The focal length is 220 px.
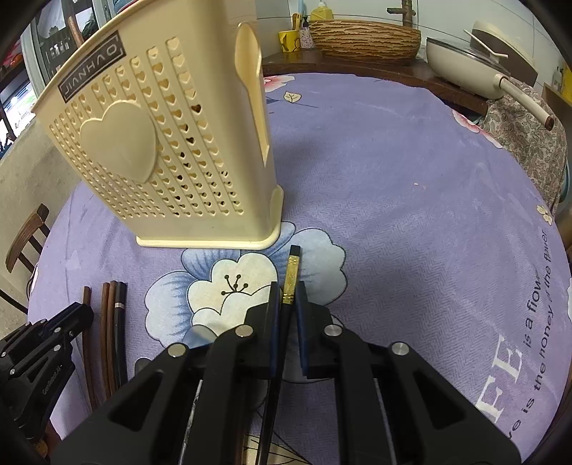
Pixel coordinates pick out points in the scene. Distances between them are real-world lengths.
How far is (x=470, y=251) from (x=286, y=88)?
38.1 centimetres

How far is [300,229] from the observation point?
0.157m

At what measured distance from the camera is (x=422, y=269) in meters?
0.122

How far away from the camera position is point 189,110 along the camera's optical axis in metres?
0.070

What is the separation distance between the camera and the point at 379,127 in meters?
0.226

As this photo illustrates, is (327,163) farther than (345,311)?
Yes

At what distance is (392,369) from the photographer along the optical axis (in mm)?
55

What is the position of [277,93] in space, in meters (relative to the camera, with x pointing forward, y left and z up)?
(0.334, 0.014, 0.243)

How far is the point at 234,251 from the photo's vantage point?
15.4 centimetres

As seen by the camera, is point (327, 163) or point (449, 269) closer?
point (449, 269)

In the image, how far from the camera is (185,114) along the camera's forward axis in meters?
0.071

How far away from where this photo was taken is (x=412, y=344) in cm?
9.6

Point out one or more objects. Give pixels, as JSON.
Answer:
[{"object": "gold band", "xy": [291, 275]}]

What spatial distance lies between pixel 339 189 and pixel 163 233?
145mm

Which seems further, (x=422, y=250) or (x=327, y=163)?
(x=327, y=163)

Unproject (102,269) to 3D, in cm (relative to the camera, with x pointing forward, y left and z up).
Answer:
(15.8, 18.1, -3.8)

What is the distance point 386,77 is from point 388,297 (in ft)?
1.937

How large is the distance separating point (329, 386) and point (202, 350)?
0.235ft
